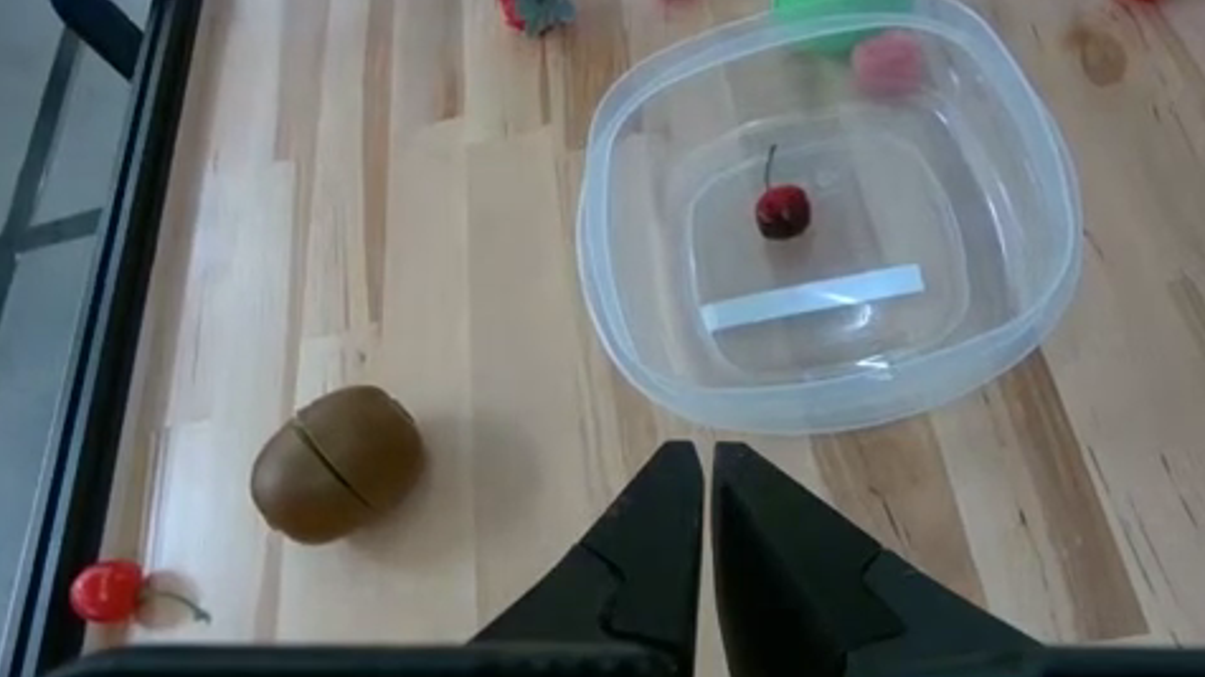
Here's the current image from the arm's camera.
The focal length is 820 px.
the kiwi real width (cm): 6.3
the kiwi depth (cm): 29.9
